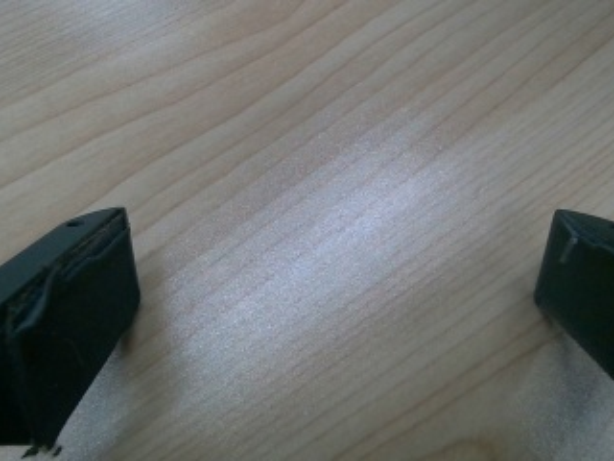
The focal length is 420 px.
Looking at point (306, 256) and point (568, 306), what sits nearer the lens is point (568, 306).
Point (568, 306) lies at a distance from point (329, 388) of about 2.0 in.
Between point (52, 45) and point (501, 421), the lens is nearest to point (501, 421).
